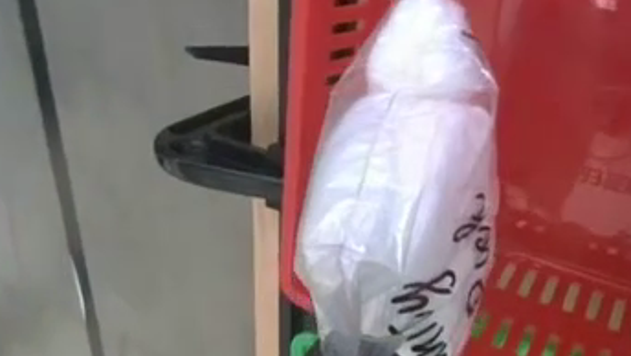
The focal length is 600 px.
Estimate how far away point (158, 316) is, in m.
1.962
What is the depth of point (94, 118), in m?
1.702
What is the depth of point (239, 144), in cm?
22.6
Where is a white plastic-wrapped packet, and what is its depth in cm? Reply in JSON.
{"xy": [395, 246], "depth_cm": 10.4}
